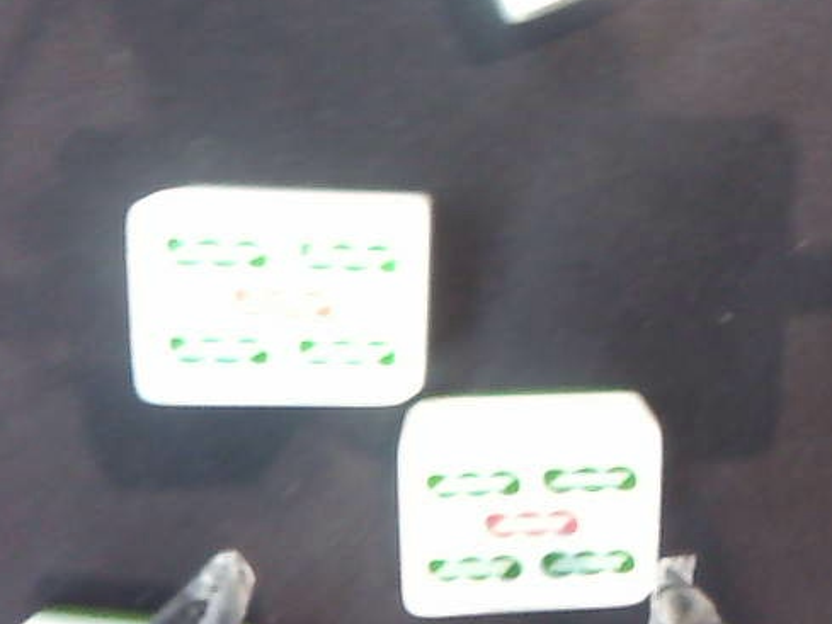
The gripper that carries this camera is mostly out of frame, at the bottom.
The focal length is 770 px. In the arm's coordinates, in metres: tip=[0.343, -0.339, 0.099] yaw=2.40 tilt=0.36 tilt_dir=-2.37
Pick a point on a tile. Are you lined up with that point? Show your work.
Tile: at (529, 504)
Spot straight below the gripper: (459, 479)
Offset right in the picture ≈ 0.012 m
Offset up in the picture ≈ -0.005 m
Picture right, in the arm's axes = (cos(yaw), sin(yaw)) = (cos(2.40), sin(2.40)) = (-0.737, 0.675)
Picture up, in the arm's axes = (-sin(yaw), cos(yaw)) = (-0.675, -0.737)
Move = offset right · picture right + offset up · picture up = 0.012 · (-0.737, 0.675) + (-0.005) · (-0.675, -0.737) = (-0.005, 0.012) m
Goal = tip + move = (0.343, -0.339) + (-0.005, 0.012) = (0.338, -0.327) m
Length of the move = √((-0.005)² + 0.012²) = 0.013 m
Lined up (within 0.02 m)? 0.013 < 0.02, so yes
